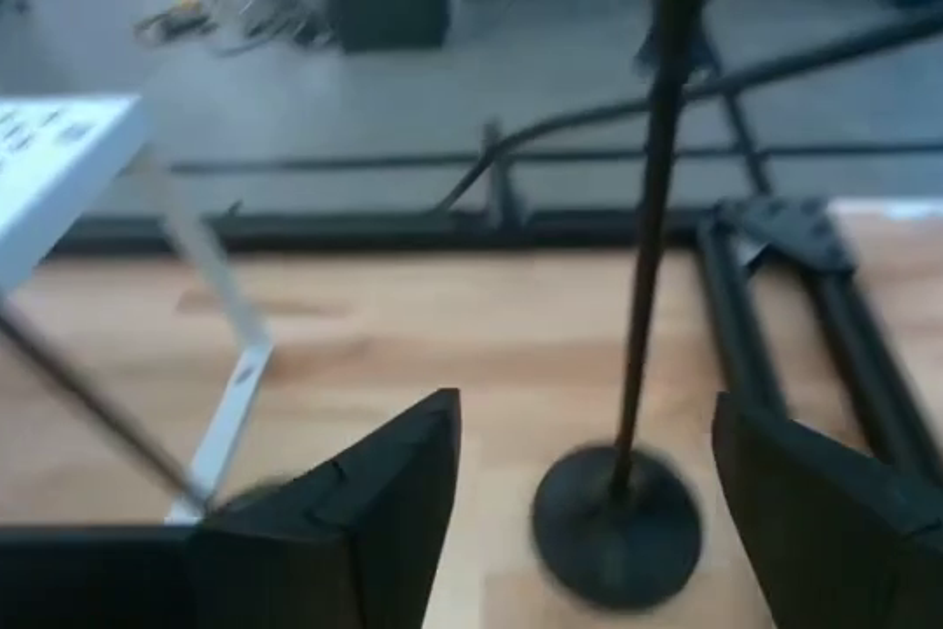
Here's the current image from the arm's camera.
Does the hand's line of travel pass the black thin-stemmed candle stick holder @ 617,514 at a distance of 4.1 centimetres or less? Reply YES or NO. NO
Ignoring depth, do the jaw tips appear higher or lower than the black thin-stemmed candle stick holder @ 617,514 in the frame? higher
